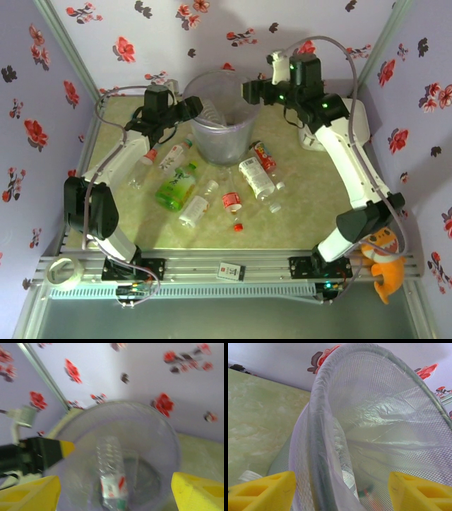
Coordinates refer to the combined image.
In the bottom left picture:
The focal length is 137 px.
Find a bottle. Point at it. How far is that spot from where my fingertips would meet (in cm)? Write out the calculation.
Where the fingertips would meet: pixel (115, 480), depth ≈ 9.3 cm
Bottle: pixel (110, 472), depth ≈ 35.0 cm
Forward = object depth - fingertip depth = 35.0 - 9.3 = 25.7 cm
Right of the fingertips ≈ -0.9 cm
Down from the fingertips ≈ 8.0 cm
Straight-line distance = sqrt(forward^2 + right^2 + down^2) = sqrt(25.7^2 + (-0.9)^2 + 8.0^2) = 26.9 cm
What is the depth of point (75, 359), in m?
0.55
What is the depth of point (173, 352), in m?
0.36
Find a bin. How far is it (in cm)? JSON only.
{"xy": [164, 444], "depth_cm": 28.6}
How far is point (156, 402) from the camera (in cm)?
50.7
